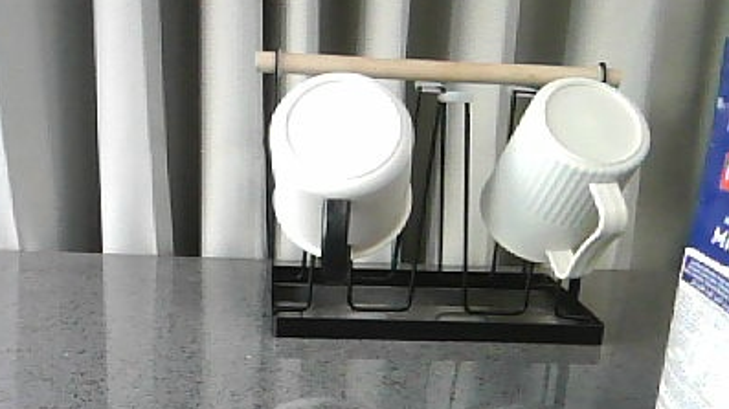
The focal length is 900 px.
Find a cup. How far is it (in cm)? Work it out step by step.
Position in the image: (551, 202)
Edges: (525, 258), (618, 92)
Span in the image = sqrt((618 - 525)^2 + (258 - 92)^2) = 190 px
True span ≈ 11.8 cm
Depth = focal length * true span / span in the image = 900 * 11.8 / 190 = 55.9 cm
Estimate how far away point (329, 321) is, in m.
0.589
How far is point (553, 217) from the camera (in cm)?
56.4
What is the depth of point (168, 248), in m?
0.779
